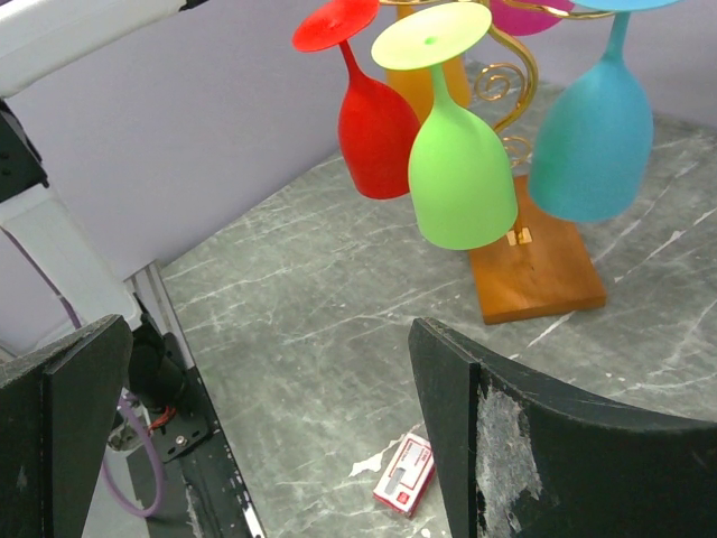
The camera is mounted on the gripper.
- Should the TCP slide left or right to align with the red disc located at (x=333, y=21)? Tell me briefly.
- Right for the red disc located at (x=333, y=21).
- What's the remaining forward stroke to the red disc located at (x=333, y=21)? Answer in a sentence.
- I'd say 316mm.
